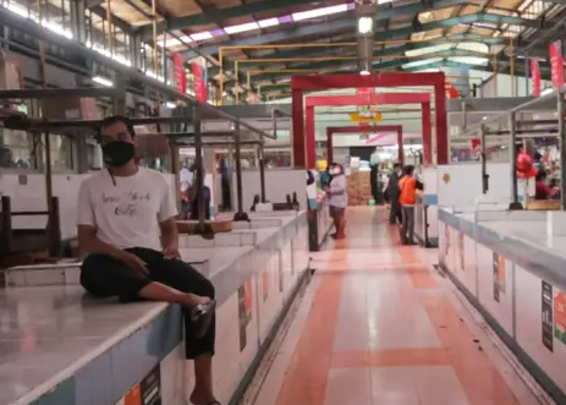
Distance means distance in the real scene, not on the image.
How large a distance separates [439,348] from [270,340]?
1450mm

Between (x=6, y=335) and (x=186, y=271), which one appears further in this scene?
(x=186, y=271)

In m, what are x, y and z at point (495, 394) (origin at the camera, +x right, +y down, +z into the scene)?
(1.38, 1.25, 4.99)

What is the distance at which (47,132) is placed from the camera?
6.05m

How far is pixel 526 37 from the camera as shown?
1789cm

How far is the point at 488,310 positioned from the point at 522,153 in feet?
12.1

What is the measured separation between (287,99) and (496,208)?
17.5m

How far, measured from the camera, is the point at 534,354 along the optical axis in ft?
16.9

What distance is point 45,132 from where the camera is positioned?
6131 mm

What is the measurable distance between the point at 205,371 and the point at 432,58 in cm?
2021

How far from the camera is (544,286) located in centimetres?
474

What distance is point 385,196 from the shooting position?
64.9 ft

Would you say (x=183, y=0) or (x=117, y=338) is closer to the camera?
(x=117, y=338)

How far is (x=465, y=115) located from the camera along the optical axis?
14.2 meters

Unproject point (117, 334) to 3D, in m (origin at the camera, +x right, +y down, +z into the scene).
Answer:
(-0.56, 0.45, 2.70)

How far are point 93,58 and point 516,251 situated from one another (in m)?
3.19

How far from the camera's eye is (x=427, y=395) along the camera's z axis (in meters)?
5.02

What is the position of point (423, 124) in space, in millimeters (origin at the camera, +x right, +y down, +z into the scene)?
(2589, -1440, 14437)

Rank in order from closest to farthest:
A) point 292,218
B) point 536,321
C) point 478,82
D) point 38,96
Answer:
point 38,96, point 536,321, point 292,218, point 478,82

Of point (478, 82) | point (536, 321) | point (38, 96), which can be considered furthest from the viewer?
point (478, 82)

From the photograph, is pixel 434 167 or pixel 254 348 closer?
pixel 254 348

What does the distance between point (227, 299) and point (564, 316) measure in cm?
191

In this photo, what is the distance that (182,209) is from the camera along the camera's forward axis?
12974 millimetres
